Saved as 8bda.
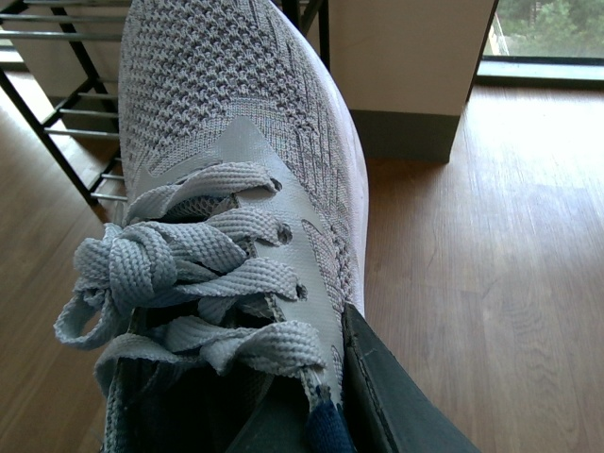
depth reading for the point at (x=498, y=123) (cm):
92.0
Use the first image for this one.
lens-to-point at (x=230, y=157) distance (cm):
10.4
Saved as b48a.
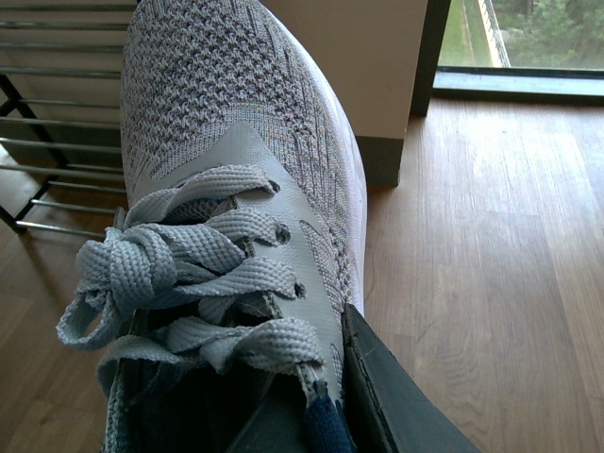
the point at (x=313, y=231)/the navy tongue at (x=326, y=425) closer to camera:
navy tongue at (x=326, y=425)
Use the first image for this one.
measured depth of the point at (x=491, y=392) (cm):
52.3
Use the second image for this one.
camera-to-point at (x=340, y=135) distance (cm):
12.7
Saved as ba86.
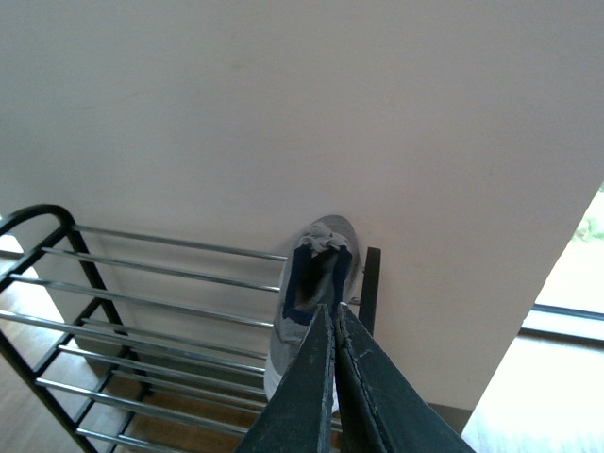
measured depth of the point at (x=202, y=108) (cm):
46.2
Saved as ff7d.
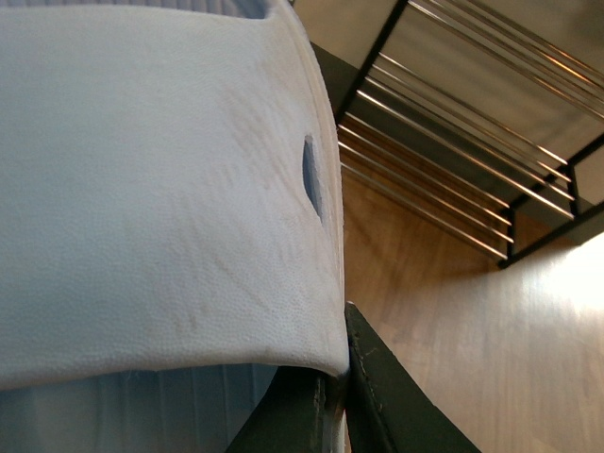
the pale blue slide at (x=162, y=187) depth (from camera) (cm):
6.1
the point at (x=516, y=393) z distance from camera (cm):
63.7
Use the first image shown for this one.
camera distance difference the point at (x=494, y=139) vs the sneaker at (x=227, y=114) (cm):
76.5
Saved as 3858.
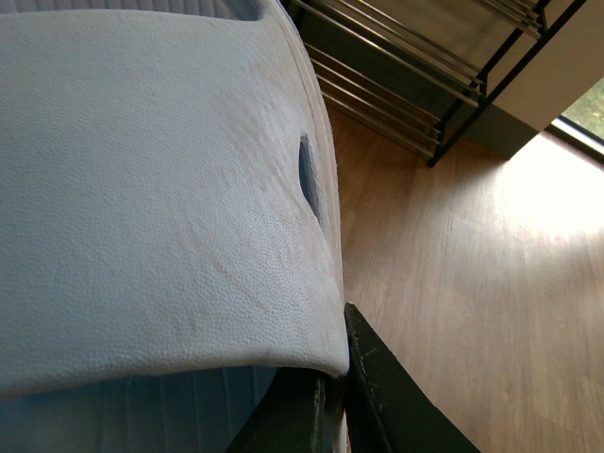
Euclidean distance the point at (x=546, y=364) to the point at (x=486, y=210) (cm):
36.2
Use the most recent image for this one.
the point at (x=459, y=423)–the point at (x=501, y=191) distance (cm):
63.5
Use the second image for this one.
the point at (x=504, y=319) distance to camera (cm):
59.4
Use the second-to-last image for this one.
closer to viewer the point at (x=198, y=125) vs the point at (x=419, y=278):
point at (x=198, y=125)
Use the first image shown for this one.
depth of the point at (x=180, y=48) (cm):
12.7
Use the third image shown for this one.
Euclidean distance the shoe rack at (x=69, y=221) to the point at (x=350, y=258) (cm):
43.2
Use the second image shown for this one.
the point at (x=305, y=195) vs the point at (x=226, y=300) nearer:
point at (x=226, y=300)
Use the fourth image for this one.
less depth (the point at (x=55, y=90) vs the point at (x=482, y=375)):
point at (x=55, y=90)
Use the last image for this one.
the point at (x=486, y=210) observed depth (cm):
89.8
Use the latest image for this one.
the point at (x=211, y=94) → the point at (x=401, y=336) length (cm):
60.8
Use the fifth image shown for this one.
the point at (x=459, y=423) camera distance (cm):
56.7
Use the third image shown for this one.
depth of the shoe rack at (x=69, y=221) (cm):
56.5
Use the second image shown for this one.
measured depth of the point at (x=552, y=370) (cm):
54.3
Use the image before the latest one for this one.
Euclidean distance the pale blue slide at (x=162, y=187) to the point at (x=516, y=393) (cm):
75.2
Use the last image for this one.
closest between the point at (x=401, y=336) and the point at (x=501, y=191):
point at (x=401, y=336)
